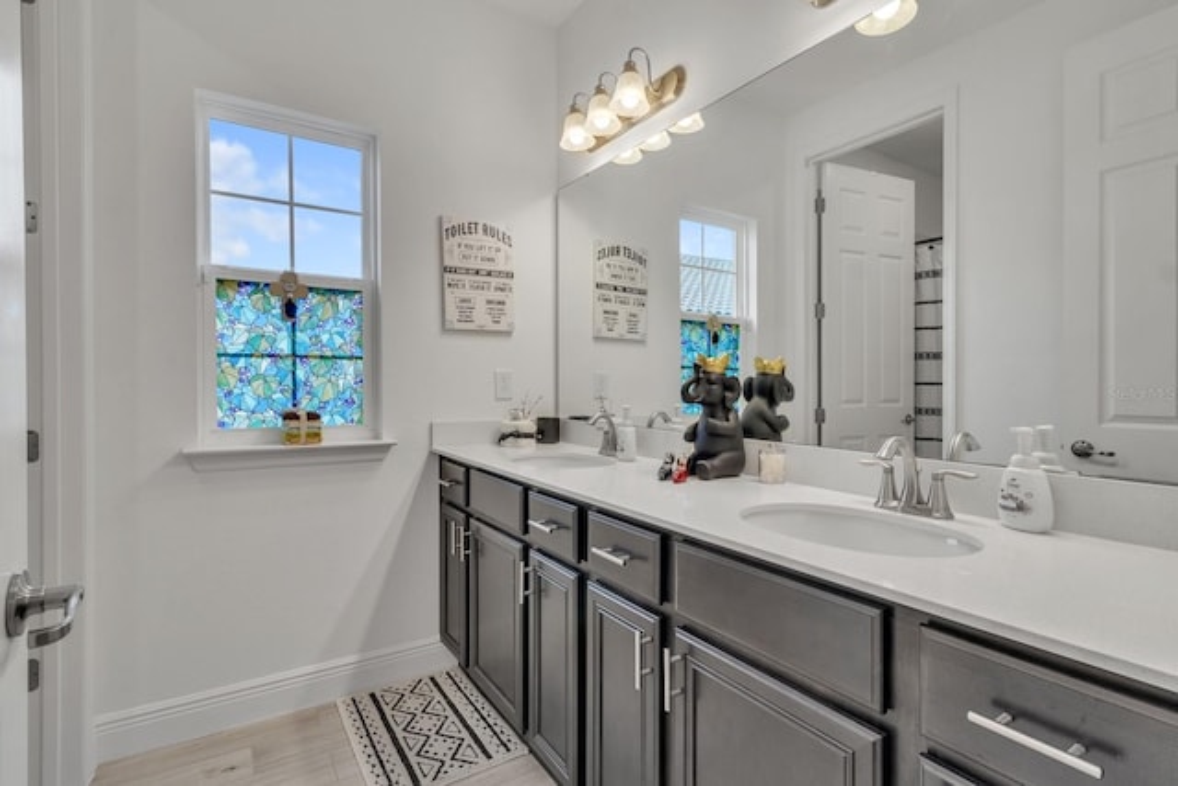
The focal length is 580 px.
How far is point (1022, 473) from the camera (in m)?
1.077
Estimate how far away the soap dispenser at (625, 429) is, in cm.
210.7
